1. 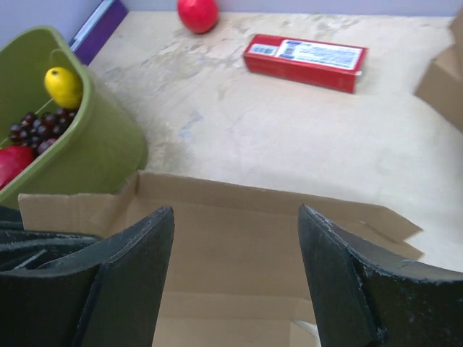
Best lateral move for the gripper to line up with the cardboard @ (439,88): right.
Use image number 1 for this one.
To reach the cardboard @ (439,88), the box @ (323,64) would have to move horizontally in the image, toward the right.
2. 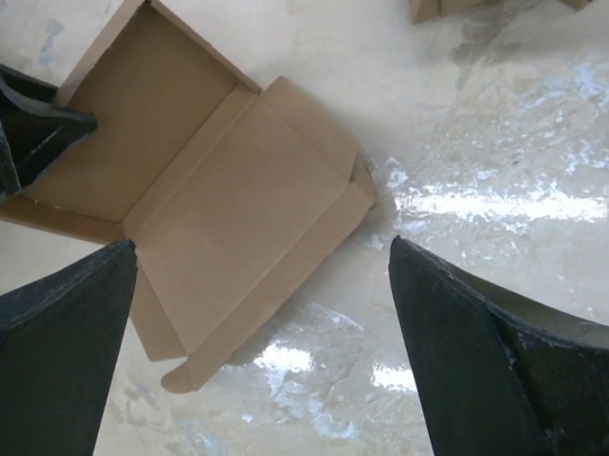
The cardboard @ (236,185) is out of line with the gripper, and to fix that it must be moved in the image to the right.
